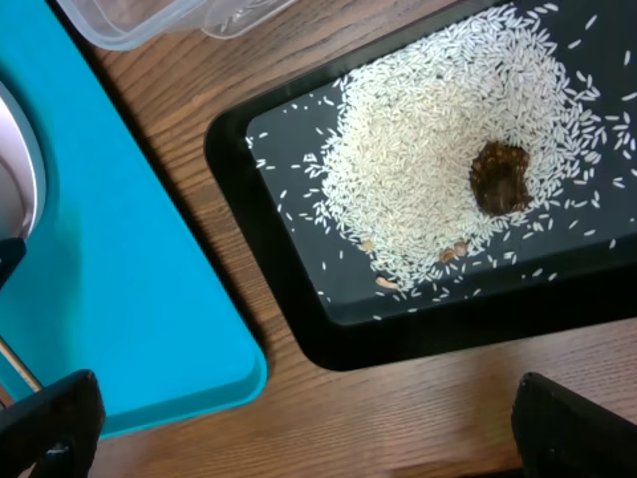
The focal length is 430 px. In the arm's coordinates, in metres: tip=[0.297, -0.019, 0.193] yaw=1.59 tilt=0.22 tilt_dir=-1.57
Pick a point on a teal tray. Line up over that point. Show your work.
Teal tray: pixel (116, 307)
Where the gripper would land: (377, 166)
Error right in the image ≈ -0.220 m
Error up in the image ≈ -0.142 m
Image right, in the arm's axes = (cos(yaw), sin(yaw)) = (cos(1.59), sin(1.59)) = (-0.019, 1.000)
Image up, in the arm's axes = (-sin(yaw), cos(yaw)) = (-1.000, -0.019)
Move = error right · image right + error up · image up = -0.220 · (-0.019, 1.000) + (-0.142) · (-1.000, -0.019) = (0.146, -0.217) m
New position = tip + move = (0.297, -0.019) + (0.146, -0.217) = (0.443, -0.236) m
Distance to move = √(0.146² + (-0.217)²) = 0.262 m
Lined up before the move (within 0.02 m)? 0.262 ≥ 0.02, so no
